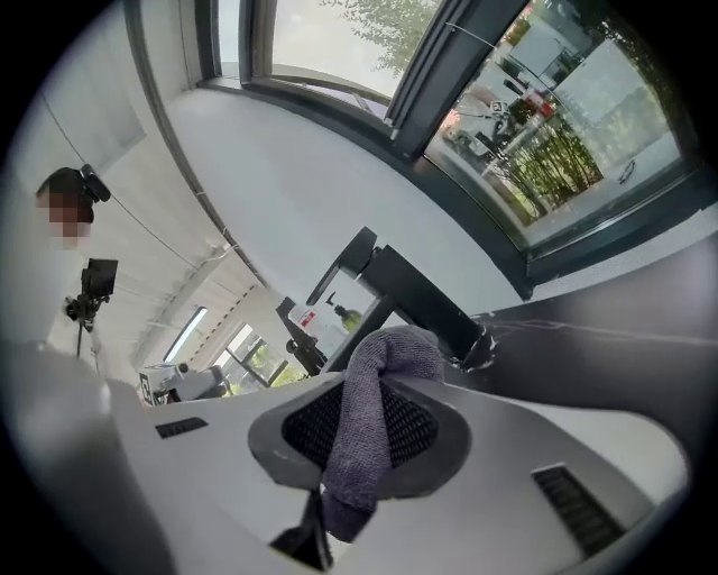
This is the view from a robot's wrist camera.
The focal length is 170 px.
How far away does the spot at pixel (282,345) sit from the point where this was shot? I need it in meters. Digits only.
3.665

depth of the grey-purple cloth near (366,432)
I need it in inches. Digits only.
2.9

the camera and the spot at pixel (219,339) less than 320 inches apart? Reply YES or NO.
YES.

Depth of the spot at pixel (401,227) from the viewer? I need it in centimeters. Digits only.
40.6

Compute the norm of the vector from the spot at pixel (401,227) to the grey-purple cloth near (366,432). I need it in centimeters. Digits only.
41.6

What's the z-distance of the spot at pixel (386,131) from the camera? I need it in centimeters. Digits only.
38.1

